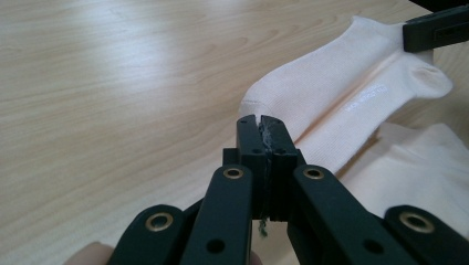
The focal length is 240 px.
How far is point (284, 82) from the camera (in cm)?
13.2
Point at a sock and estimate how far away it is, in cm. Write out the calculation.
Position in the image: (342, 83)
Edge pixels: (312, 51), (370, 134)
Size in the image = sqrt((370 - 312)**2 + (134 - 51)**2) = 101 px
Physical size ~ 6.3 cm
Distance from the camera = focal length * physical size / size in the image = 240 * 6.3 / 101 = 15.0 cm
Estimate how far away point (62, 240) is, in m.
0.125
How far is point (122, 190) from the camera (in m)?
0.146
